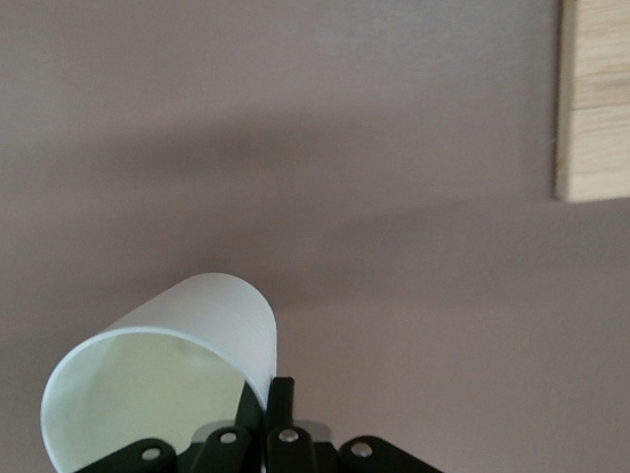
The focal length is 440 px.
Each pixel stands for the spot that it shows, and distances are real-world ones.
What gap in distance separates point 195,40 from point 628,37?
235 mm

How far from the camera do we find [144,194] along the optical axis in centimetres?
28.0

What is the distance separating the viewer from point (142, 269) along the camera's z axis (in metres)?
0.296

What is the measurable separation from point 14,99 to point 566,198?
34.1 centimetres

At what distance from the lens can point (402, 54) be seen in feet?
0.827

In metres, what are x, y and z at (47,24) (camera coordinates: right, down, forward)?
(-0.155, -0.123, 0.249)

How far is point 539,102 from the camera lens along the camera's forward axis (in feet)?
0.850

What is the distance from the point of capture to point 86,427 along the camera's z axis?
15.7 cm

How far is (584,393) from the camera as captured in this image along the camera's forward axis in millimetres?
321

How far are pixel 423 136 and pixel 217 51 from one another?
131 millimetres

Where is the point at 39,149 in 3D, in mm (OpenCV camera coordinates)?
(-175, -55, 272)

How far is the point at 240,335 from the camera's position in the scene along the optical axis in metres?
0.157

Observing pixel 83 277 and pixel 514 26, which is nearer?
pixel 514 26

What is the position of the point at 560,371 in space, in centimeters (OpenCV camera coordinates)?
(17.4, 9.6, 31.5)

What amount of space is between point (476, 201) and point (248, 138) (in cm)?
14.6

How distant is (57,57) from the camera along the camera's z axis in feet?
0.835

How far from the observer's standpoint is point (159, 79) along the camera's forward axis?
25.8cm

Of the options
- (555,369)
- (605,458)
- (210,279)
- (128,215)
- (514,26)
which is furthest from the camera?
(605,458)

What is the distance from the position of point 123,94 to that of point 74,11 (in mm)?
51

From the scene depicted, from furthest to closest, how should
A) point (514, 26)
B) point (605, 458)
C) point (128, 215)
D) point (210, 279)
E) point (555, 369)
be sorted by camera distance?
point (605, 458) > point (555, 369) > point (128, 215) > point (514, 26) > point (210, 279)

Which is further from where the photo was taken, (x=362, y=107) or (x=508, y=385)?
(x=508, y=385)

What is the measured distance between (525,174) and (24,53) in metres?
0.309
